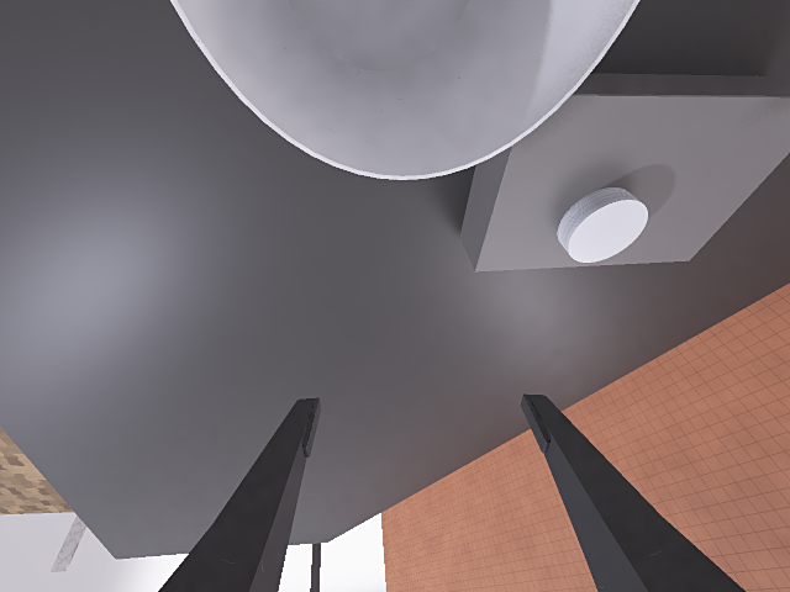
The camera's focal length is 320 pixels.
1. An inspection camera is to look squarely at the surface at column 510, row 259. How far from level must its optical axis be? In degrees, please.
about 90°
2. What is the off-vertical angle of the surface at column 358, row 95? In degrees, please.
about 5°
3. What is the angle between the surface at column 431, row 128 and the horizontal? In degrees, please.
about 88°
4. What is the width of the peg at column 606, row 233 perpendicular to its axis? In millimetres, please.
about 38 mm
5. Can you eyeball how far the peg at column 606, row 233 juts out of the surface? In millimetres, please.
about 12 mm
